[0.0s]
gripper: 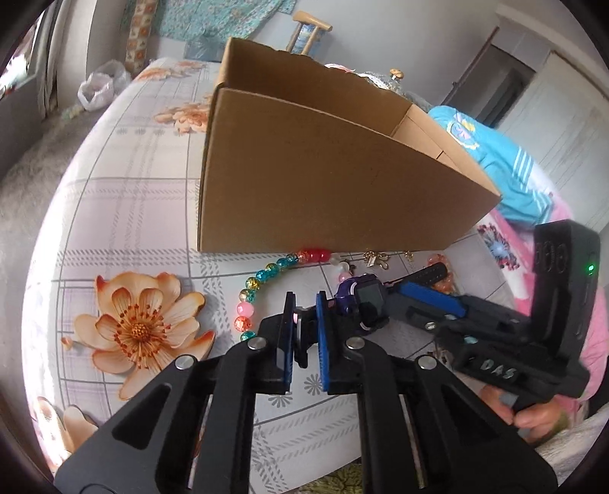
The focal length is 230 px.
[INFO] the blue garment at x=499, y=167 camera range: 52.8 cm
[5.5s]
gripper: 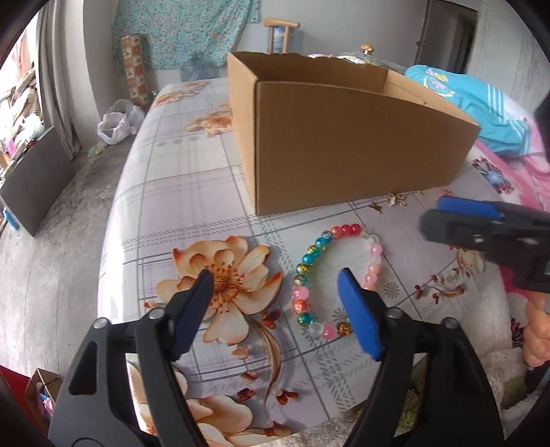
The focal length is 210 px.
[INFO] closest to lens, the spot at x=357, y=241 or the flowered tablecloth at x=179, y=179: the spot at x=357, y=241
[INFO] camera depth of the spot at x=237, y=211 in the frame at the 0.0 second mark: 12.6 cm
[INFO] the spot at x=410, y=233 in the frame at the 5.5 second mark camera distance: 18.3 cm
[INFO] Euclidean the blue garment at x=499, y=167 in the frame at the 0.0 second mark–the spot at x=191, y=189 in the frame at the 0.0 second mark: 81.8 cm
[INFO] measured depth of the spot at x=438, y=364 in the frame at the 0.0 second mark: 6.2 cm
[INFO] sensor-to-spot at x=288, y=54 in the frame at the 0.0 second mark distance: 22.5 cm
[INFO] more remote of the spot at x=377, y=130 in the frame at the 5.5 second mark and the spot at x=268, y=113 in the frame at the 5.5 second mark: the spot at x=377, y=130 in the frame at the 5.5 second mark
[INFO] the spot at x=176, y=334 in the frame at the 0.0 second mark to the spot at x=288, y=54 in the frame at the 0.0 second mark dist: 31.6 cm
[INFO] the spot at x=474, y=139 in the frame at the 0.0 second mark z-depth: 56.5 cm
